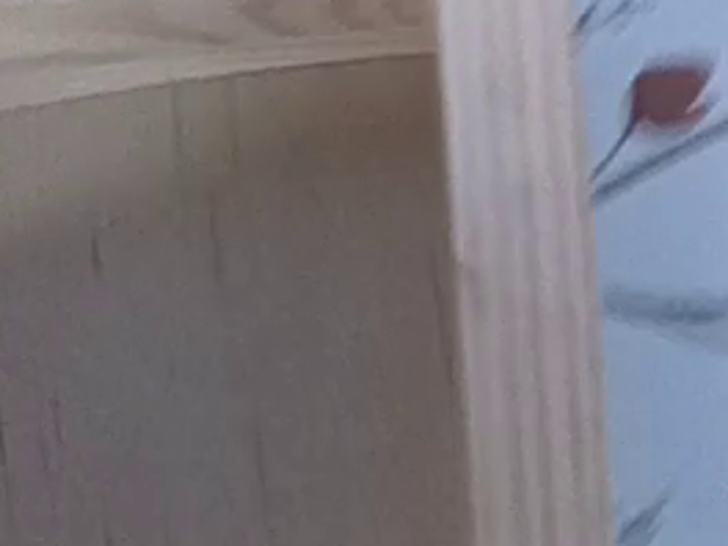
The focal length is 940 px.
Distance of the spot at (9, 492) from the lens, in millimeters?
96 mm
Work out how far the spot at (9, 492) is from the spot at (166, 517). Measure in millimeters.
19 mm
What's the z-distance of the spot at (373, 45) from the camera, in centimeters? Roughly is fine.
9 cm
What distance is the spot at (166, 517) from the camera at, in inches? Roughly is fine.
4 in
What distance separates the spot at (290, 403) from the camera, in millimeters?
91 mm
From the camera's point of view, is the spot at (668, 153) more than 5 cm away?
yes
